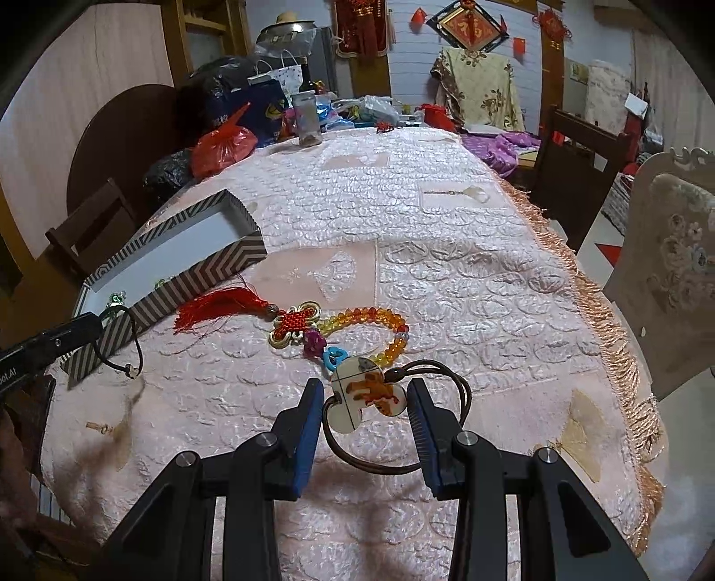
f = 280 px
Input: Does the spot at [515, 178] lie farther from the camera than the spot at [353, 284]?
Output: Yep
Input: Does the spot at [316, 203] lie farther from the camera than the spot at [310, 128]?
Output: Nope
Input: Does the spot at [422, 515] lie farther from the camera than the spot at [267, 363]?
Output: Nope
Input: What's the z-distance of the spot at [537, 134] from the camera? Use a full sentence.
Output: Along the camera's viewing axis, the spot at [537, 134] is 85.7 inches out.
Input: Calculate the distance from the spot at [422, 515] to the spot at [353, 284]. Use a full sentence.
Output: The spot at [422, 515] and the spot at [353, 284] are 7.9 inches apart.
